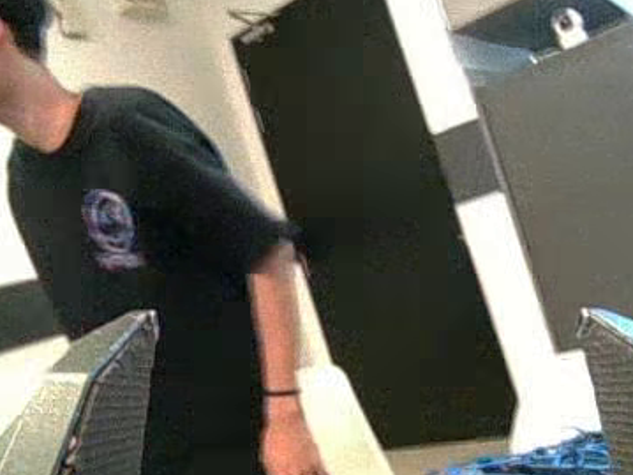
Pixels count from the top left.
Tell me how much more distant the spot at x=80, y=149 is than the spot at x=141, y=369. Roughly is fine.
Looks like 92 centimeters.
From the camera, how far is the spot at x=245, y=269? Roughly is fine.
Maybe 107 centimeters.
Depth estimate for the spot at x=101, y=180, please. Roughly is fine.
Its depth is about 102 centimeters.
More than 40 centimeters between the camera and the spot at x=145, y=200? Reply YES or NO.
YES
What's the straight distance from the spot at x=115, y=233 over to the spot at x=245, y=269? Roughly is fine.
The distance is about 20 centimeters.
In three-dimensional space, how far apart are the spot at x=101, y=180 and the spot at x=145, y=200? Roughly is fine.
It's about 7 centimeters.
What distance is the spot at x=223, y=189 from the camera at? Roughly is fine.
104 centimeters.
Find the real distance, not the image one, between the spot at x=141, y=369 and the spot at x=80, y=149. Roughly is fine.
Somewhere around 99 centimeters.
